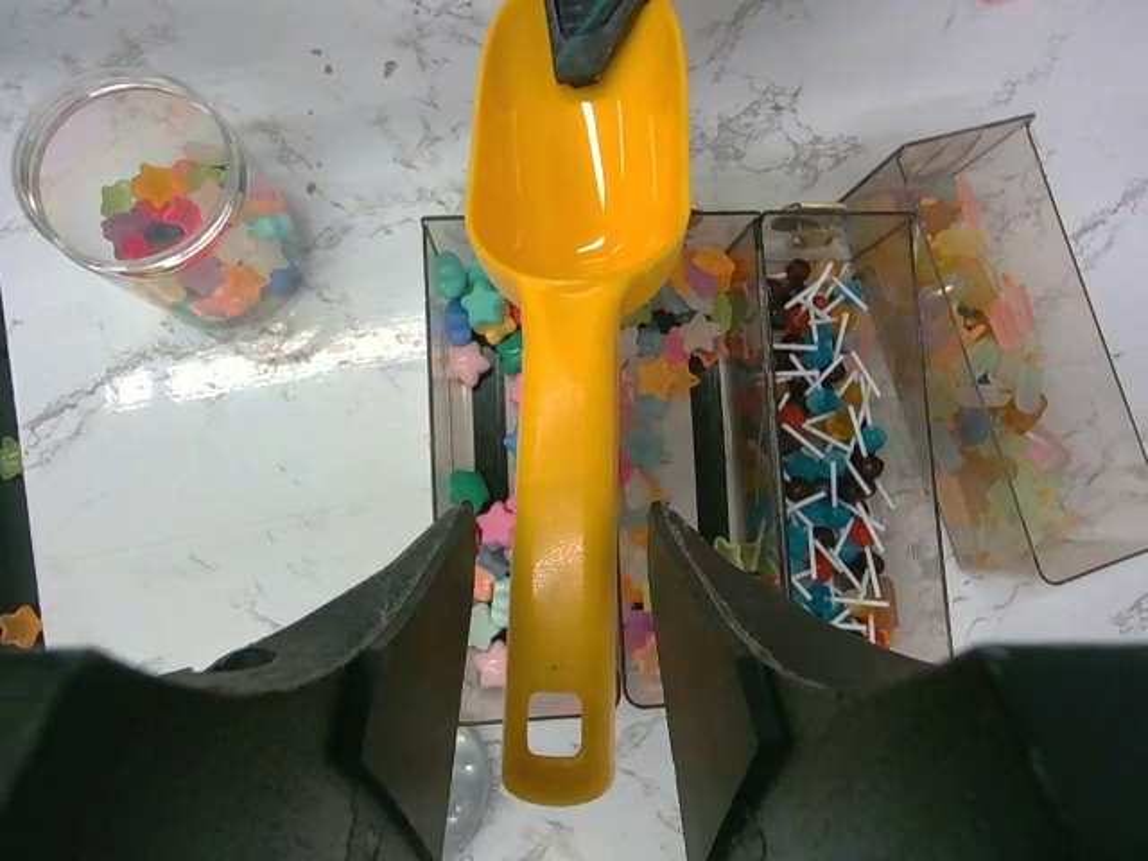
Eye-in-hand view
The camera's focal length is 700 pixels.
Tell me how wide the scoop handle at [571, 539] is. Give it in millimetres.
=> 22 mm wide.
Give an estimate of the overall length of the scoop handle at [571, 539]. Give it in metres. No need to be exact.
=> Roughly 0.11 m.
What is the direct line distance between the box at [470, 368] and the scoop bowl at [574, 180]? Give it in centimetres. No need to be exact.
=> roughly 17 cm
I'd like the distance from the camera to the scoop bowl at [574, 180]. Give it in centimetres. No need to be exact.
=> Depth: 21 cm.
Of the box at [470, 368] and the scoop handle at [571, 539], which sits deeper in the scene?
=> Probably the box.
